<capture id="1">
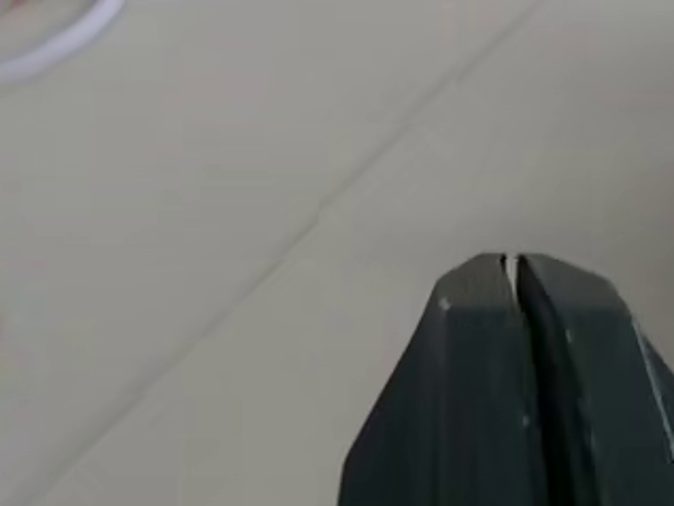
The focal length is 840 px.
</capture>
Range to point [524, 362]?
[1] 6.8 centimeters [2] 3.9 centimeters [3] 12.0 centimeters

1

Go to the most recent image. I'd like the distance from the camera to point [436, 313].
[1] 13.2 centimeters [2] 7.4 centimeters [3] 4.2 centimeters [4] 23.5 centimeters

2

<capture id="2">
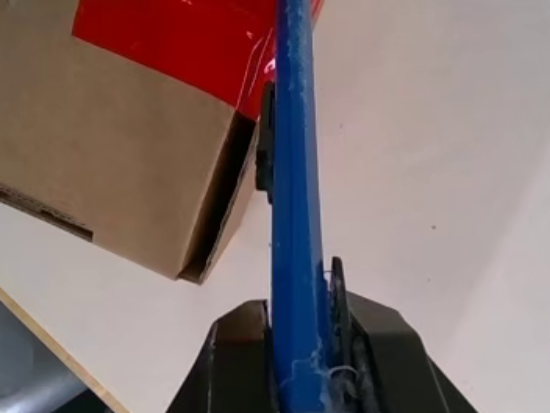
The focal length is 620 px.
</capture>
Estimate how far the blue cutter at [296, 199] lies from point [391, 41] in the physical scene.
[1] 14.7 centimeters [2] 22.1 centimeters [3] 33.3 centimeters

1

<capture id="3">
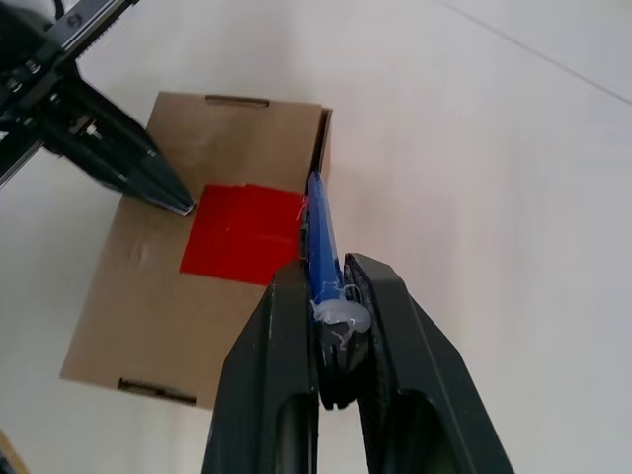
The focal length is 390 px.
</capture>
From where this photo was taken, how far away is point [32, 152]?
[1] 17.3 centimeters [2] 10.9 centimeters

1

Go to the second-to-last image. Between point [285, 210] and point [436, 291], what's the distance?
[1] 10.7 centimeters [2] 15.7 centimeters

2

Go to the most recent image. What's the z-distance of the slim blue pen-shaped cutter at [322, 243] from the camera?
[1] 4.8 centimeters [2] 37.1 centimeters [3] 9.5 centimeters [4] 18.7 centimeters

3

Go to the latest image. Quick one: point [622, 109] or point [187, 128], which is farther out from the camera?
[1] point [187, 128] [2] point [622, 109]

2

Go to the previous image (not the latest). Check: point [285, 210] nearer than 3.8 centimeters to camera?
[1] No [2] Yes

1

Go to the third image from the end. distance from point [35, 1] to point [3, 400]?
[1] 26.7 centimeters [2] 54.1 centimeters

1

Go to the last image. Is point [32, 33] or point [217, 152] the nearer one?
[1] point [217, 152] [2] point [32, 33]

2

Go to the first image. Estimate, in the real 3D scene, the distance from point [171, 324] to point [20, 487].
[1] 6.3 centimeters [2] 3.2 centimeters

1

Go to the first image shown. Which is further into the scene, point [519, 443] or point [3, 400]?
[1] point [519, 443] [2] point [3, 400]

2

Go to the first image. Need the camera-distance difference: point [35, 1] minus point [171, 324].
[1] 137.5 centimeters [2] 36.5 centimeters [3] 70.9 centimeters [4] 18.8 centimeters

4

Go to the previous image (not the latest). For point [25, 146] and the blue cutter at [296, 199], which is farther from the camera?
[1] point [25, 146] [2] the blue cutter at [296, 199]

1

